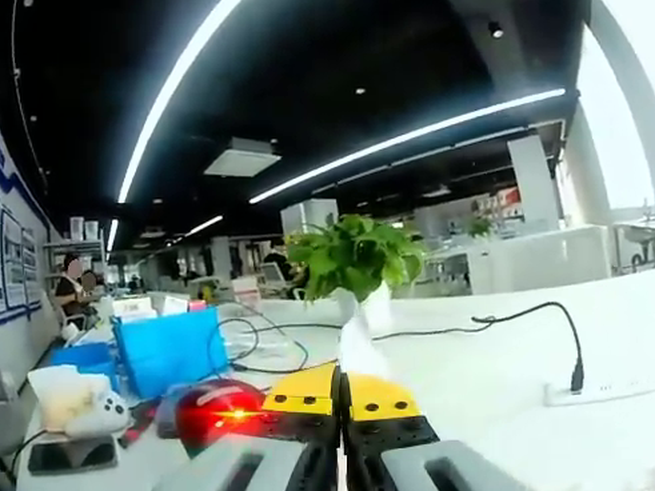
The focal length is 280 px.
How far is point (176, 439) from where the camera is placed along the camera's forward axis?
277 mm

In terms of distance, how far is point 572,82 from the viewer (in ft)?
7.15

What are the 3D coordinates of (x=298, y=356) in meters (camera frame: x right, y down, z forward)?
(-0.070, 0.253, 0.605)

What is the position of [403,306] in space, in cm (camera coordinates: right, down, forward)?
(25.0, 20.4, 90.3)

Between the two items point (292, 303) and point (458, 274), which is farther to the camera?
point (458, 274)

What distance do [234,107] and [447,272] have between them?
3.55 meters

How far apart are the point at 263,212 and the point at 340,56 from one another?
141.58 inches

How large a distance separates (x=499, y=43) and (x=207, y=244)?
5.72 meters

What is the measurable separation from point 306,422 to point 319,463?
0.02 metres

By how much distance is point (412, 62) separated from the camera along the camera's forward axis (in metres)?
2.33

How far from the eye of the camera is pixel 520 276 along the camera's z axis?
0.78 m

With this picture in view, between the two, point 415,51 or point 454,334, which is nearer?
point 454,334

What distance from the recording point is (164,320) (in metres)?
0.45

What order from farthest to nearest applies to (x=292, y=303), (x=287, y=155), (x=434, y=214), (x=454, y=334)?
1. (x=434, y=214)
2. (x=287, y=155)
3. (x=292, y=303)
4. (x=454, y=334)

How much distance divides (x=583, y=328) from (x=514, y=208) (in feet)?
16.64

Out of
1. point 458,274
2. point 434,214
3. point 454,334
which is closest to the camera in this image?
point 454,334

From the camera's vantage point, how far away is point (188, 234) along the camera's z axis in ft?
17.64

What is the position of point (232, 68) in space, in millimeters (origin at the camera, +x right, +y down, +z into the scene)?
(-948, -1664, 2207)

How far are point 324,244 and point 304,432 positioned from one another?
0.63 metres

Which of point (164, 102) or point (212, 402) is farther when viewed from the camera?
point (164, 102)

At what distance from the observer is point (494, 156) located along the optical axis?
447.6cm

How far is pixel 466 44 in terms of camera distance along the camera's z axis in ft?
6.53

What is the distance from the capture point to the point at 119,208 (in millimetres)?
4675
